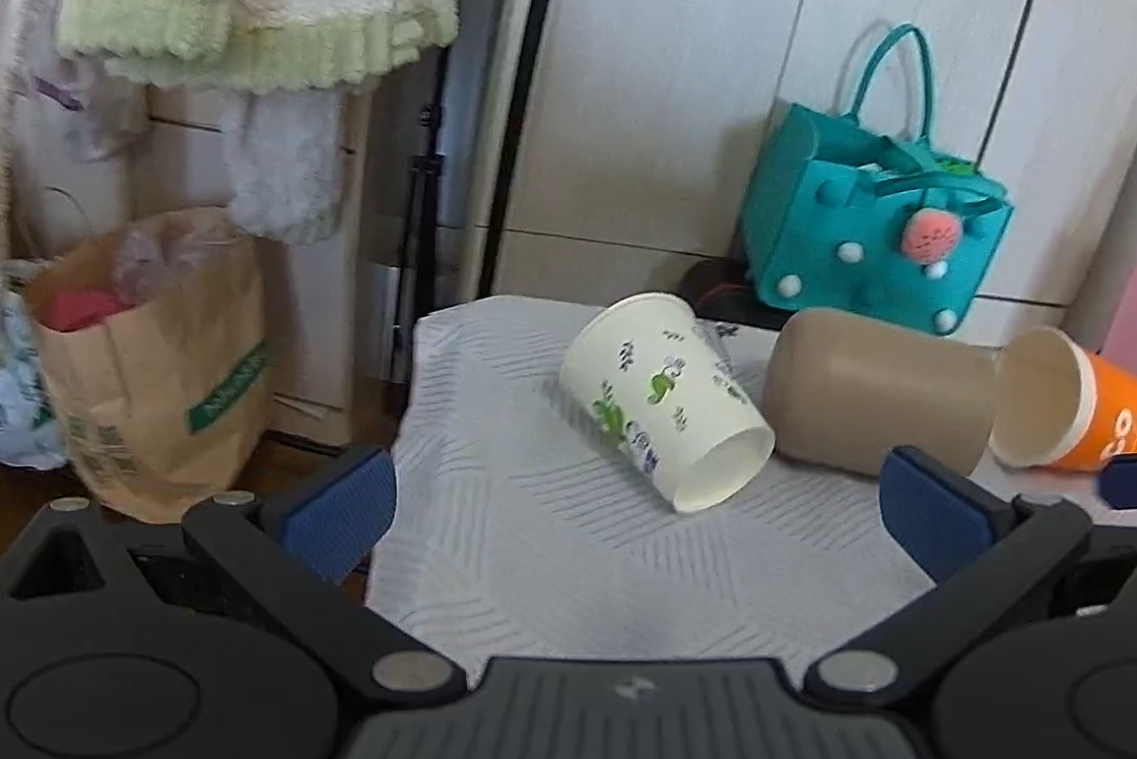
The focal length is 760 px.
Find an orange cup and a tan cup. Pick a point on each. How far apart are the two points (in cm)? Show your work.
Orange cup: pixel (1068, 410), depth ≈ 36.4 cm
Tan cup: pixel (854, 387), depth ≈ 33.3 cm
Gap in the image plane ≈ 14.2 cm
Depth gap = 36.4 - 33.3 = 3.1 cm
Total distance = sqrt(gap in the image plane^2 + depth gap^2) = sqrt(14.2^2 + 3.1^2) = 14.5 cm
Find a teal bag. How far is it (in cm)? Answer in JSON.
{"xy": [865, 223], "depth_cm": 81.9}
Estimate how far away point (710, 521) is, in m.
0.316
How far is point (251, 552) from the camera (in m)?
0.077
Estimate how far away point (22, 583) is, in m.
0.061
